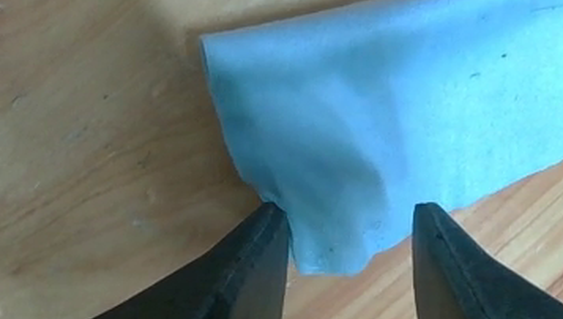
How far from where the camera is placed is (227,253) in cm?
10.9

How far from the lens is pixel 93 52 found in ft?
0.408

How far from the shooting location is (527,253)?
0.193 metres

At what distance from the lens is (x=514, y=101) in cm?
16.3

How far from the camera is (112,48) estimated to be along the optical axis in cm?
12.5

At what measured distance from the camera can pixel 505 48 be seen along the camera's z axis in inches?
6.03

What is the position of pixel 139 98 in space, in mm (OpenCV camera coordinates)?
(-26, -12, 131)

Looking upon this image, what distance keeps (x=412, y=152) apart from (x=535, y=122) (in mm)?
37

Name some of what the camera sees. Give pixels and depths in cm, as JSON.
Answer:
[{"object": "cloth", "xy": [458, 103], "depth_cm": 15.6}]

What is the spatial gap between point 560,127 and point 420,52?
0.054 metres

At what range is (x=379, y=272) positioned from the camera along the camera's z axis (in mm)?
174

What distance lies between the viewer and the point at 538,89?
0.164 m

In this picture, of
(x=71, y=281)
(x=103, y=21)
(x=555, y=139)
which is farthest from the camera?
(x=555, y=139)

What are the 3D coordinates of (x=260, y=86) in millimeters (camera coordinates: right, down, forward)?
(-4, -15, 135)

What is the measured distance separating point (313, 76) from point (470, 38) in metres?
0.038

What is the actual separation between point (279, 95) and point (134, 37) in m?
0.030

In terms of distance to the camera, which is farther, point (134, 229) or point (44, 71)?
point (134, 229)

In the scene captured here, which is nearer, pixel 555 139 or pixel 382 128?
pixel 382 128
